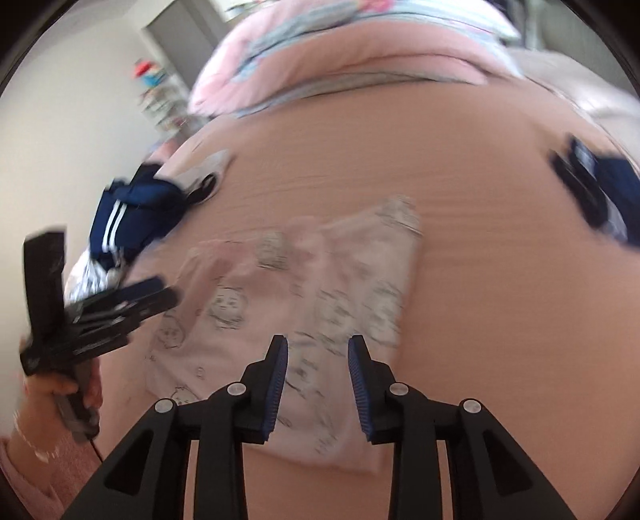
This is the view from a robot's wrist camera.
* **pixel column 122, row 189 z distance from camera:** 338 mm.
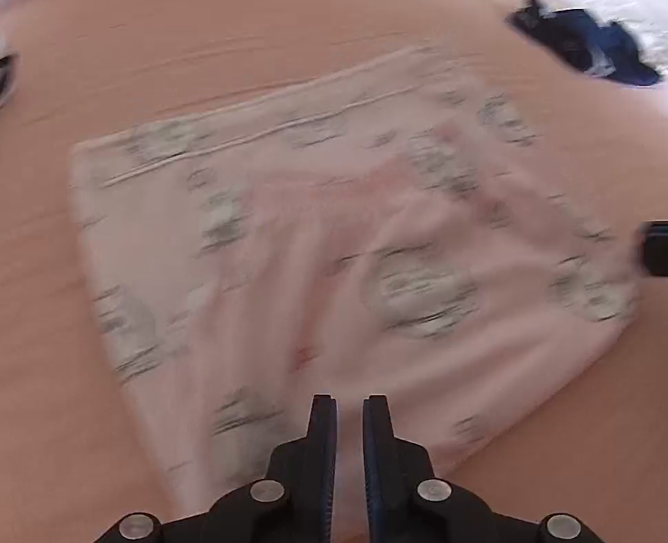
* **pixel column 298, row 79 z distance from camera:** 261 mm.
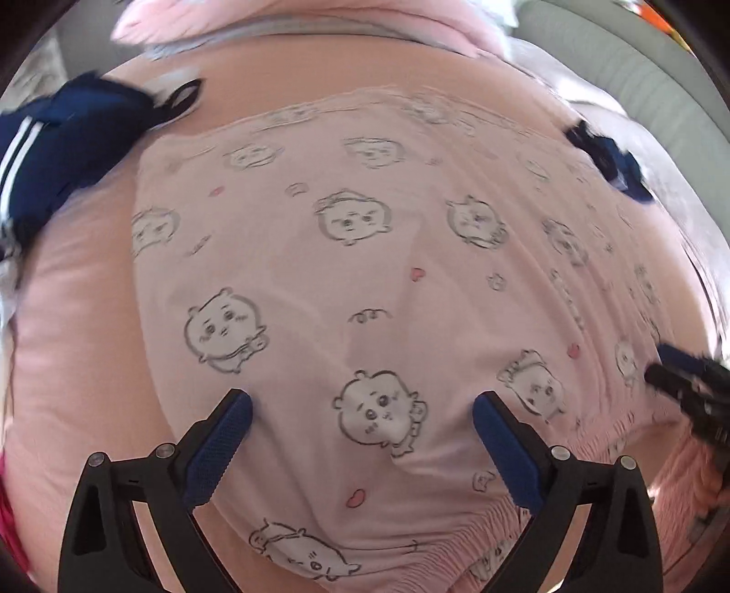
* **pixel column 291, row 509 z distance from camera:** 82 mm.
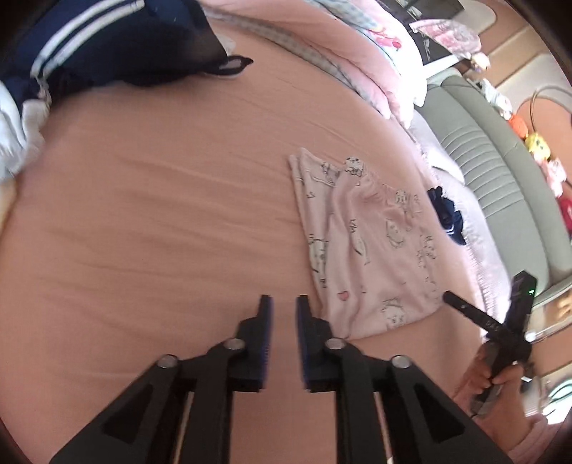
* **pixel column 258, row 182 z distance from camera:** 188 mm.
